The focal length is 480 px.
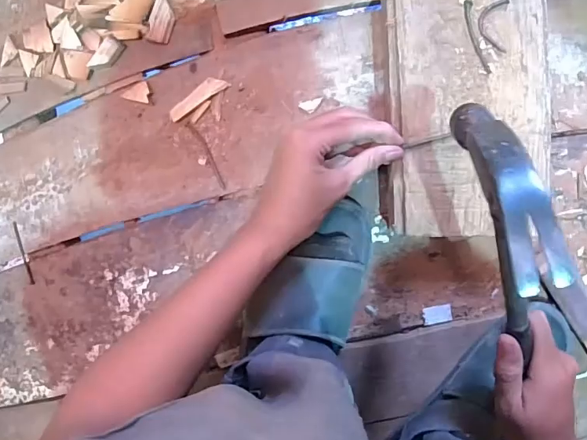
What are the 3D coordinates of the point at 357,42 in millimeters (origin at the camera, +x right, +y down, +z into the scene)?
(55, -172, 436)

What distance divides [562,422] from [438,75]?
0.30 meters

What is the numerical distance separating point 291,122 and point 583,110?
0.974 ft

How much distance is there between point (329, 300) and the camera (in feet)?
1.42

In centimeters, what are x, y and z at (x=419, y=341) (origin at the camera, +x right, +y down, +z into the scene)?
(13.3, 12.8, 48.7)

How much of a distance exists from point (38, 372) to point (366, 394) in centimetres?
42.4

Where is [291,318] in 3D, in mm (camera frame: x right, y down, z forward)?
(-2, 87, 423)

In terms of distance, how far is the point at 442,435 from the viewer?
370 millimetres

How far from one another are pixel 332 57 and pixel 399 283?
0.775 ft

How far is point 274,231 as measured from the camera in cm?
36.2

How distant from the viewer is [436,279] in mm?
475

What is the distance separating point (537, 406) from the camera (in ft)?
0.98

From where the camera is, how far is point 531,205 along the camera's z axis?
202mm

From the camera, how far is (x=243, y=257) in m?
0.35

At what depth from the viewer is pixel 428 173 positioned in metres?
0.39

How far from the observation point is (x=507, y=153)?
212 mm
